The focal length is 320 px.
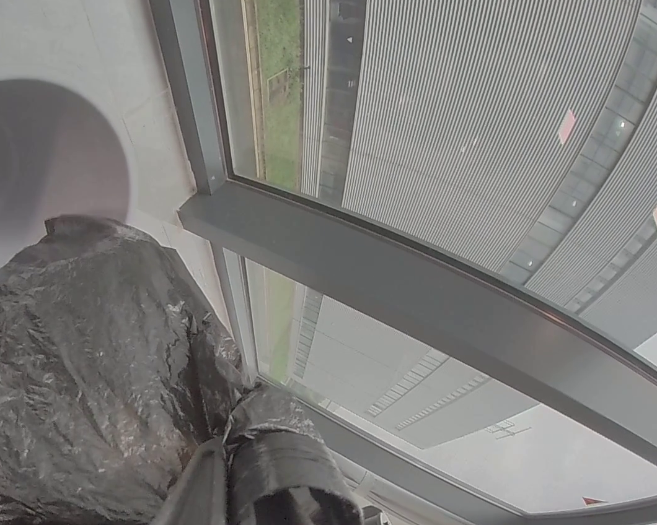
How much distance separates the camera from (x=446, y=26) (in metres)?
0.38

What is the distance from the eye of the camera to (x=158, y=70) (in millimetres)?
457

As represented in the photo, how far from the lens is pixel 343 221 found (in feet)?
2.29

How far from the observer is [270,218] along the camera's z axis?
2.237ft

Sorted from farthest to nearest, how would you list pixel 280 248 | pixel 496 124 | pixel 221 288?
1. pixel 221 288
2. pixel 280 248
3. pixel 496 124

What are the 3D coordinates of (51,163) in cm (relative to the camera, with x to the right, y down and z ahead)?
(-28.6, -11.4, 25.0)

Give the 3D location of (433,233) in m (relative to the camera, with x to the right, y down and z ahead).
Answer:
(0.208, -0.056, 0.650)

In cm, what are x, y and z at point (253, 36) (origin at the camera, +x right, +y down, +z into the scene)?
(-10.1, -38.3, 47.0)

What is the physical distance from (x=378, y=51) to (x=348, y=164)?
22.0cm

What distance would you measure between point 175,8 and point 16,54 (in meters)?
0.25

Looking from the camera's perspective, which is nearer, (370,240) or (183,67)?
(183,67)

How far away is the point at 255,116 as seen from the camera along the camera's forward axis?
0.60m

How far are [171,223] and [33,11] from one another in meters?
0.51

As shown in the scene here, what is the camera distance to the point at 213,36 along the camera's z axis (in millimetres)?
477

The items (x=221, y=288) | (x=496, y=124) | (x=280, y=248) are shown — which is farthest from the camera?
(x=221, y=288)

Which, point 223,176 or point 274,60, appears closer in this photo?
point 274,60

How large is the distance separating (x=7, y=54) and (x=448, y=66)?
57.8cm

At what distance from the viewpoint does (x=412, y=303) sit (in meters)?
0.60

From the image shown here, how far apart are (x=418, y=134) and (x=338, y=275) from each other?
28.2 cm

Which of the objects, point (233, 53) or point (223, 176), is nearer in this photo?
point (233, 53)

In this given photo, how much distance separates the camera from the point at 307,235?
663 millimetres

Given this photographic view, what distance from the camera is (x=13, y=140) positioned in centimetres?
24.3

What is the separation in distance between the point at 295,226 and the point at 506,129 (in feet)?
1.38
